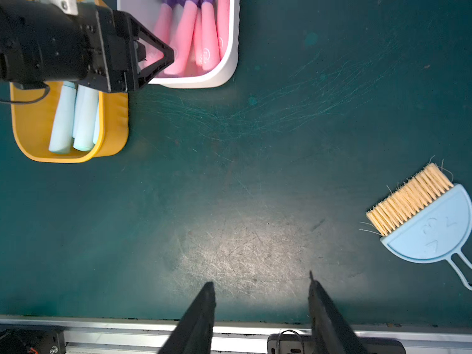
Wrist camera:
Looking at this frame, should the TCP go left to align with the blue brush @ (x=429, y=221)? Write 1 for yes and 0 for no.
0
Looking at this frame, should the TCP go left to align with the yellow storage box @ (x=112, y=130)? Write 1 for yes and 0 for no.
1
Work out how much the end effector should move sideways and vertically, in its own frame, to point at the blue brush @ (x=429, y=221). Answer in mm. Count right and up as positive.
231, -90
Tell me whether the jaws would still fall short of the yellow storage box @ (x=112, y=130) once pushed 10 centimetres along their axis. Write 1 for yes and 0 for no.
1
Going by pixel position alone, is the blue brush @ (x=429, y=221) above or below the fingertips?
above
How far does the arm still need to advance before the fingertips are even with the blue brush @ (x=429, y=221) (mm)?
172
